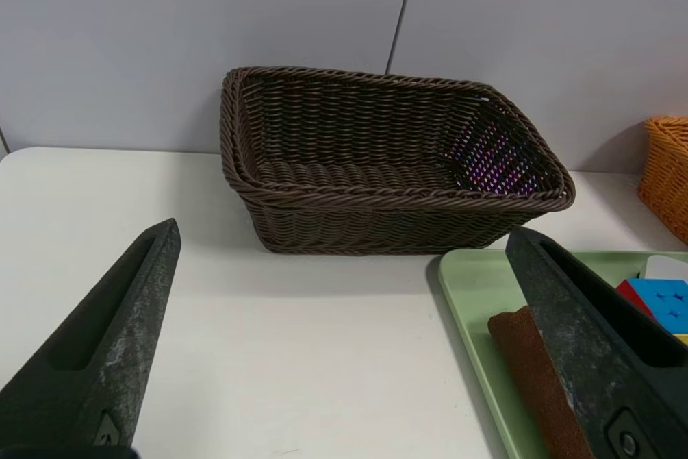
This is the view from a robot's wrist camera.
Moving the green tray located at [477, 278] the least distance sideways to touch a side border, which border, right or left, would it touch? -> right
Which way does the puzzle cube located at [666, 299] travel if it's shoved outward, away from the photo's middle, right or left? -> right
